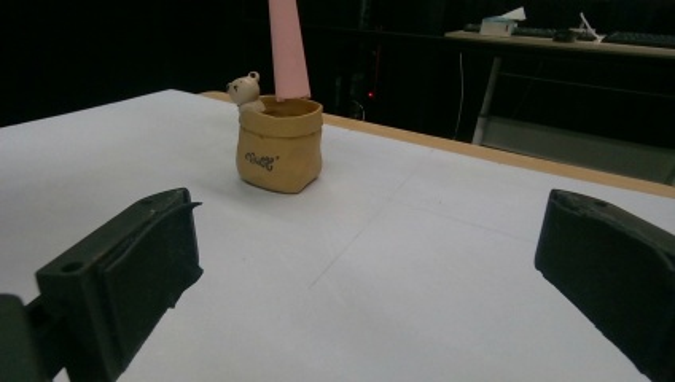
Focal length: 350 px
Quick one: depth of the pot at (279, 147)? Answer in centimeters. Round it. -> 30 centimeters
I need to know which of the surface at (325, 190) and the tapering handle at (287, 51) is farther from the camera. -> The surface at (325, 190)
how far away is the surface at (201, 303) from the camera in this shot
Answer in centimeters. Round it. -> 21 centimeters
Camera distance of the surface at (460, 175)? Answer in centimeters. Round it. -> 37 centimeters
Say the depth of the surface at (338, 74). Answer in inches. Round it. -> 72 inches
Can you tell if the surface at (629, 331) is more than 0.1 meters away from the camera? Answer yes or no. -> No
